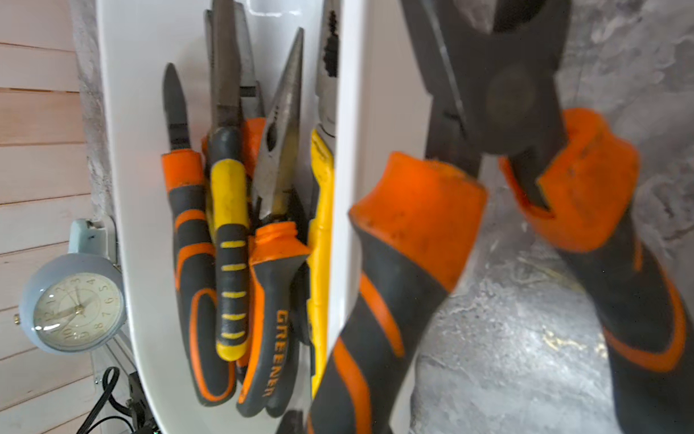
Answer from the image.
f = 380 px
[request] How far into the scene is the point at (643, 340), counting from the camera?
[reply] Around 8.8cm.
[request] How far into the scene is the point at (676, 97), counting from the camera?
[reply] Around 9.6cm.
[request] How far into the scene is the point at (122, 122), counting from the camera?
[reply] Around 18.8cm.
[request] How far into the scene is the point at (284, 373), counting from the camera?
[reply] Around 18.8cm.
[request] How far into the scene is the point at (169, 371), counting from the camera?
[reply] Around 21.8cm.
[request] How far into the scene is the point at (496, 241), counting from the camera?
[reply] Around 13.3cm.
